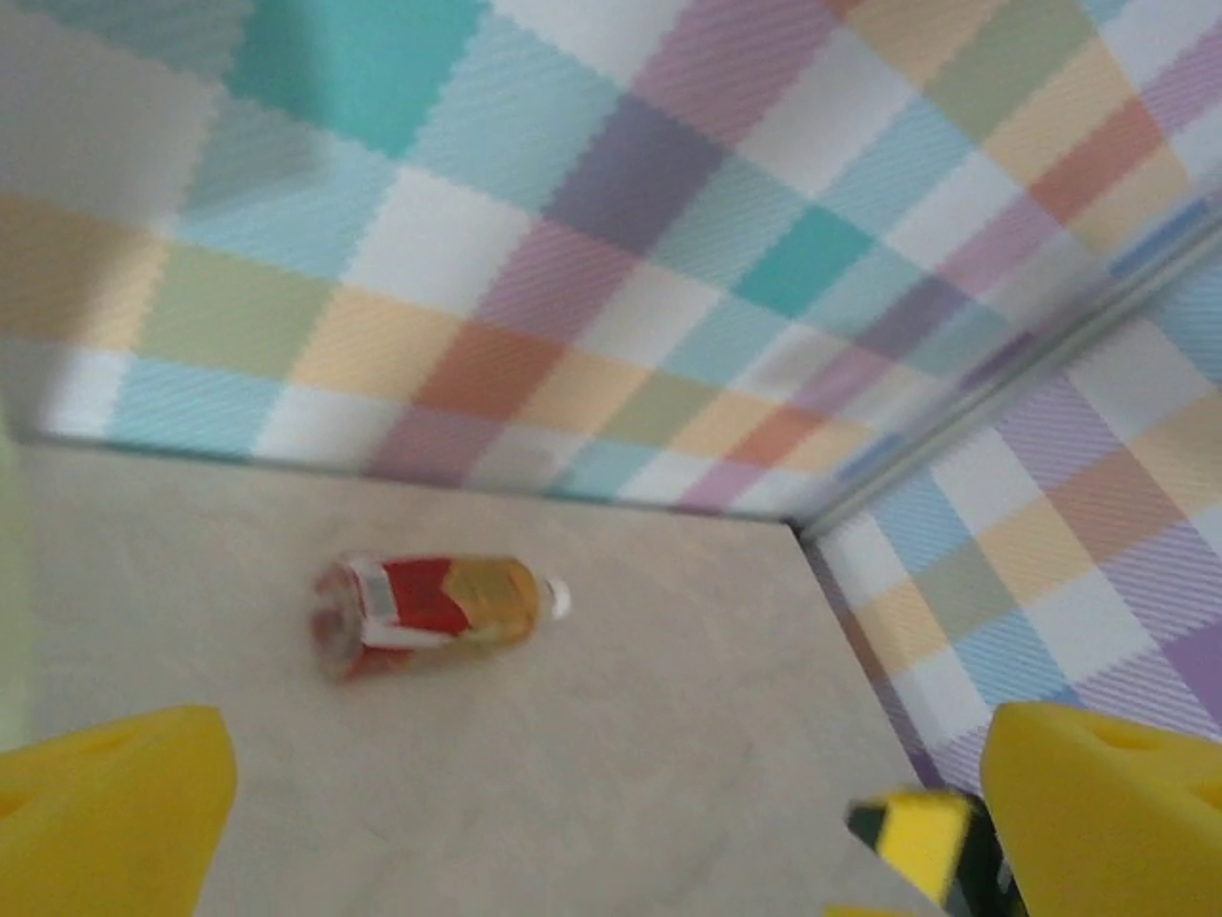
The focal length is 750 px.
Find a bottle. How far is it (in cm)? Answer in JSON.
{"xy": [396, 610], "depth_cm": 44.6}
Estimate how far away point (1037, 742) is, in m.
0.08
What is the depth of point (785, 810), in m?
0.64
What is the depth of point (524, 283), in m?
0.48
